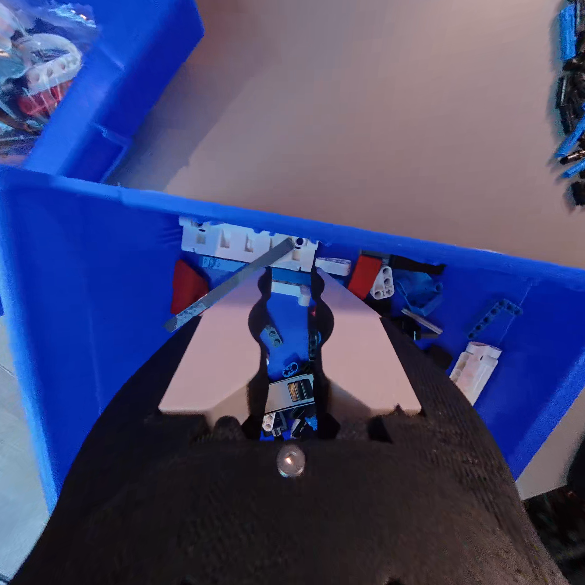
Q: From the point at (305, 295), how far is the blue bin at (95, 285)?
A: 11.5 centimetres
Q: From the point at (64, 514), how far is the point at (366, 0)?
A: 23.0 centimetres
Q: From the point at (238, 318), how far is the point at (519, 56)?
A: 21.5 centimetres
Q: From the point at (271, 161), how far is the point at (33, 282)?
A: 13.1 centimetres
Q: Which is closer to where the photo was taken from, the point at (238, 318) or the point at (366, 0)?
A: the point at (238, 318)
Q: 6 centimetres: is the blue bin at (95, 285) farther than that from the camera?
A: yep
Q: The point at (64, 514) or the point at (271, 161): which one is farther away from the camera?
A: the point at (271, 161)
